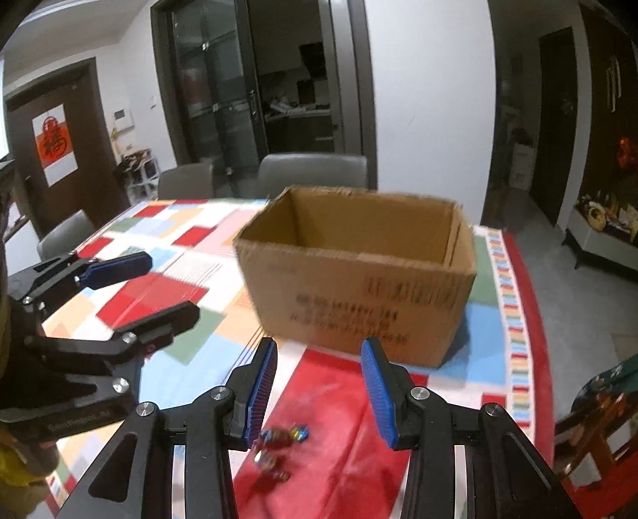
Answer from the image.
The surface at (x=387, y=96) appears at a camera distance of 1.05 m.
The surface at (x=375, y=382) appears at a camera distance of 0.09 m.
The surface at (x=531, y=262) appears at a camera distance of 1.44 m.
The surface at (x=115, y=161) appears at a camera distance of 1.67 m.
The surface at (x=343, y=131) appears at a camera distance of 1.47 m.
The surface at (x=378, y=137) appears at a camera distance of 1.20 m.
